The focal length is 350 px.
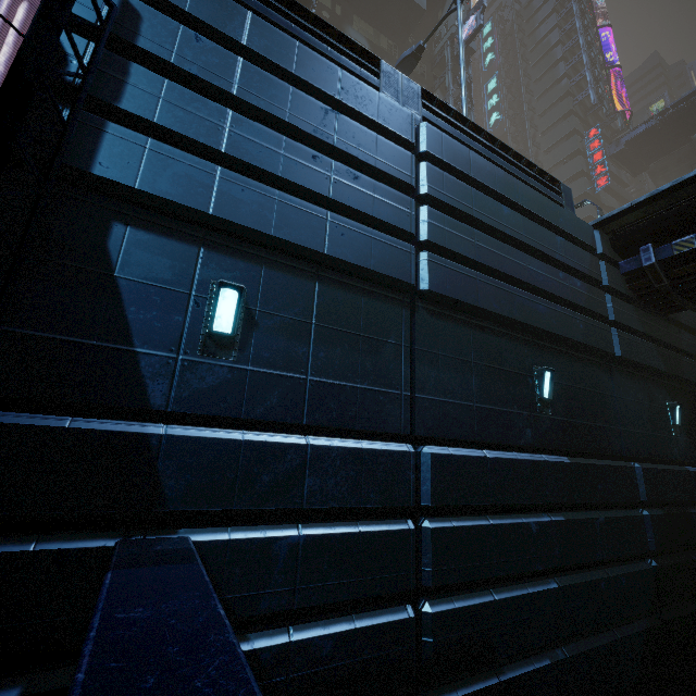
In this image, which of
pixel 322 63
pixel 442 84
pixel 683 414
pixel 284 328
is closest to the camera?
pixel 284 328

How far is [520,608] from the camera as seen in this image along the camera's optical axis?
500cm

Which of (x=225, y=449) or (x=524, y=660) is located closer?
(x=225, y=449)

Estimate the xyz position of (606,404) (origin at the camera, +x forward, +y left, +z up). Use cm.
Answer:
(787, -584, -127)

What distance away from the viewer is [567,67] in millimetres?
43531

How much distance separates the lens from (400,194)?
5777 millimetres

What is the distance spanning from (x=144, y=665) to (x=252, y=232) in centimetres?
402

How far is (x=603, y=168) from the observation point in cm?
3734

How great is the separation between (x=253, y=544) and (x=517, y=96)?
198ft

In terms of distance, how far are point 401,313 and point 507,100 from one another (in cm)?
5849

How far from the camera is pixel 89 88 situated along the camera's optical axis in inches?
147

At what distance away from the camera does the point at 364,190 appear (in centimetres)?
539

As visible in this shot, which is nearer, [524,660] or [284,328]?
[284,328]

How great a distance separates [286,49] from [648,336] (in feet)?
35.4

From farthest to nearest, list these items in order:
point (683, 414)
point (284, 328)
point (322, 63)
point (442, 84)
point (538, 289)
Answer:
point (442, 84)
point (683, 414)
point (538, 289)
point (322, 63)
point (284, 328)

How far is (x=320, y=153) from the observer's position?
5.12 metres

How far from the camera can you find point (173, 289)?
388 cm

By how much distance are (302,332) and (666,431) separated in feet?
33.4

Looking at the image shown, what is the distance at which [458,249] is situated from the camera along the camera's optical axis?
6.19 m

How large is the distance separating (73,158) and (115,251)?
957 mm

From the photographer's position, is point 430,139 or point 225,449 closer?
point 225,449

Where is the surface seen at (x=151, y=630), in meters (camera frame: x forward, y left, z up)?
(1.56, 0.88, -1.27)

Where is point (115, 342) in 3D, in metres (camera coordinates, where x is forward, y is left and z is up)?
(3.50, 2.34, 0.06)
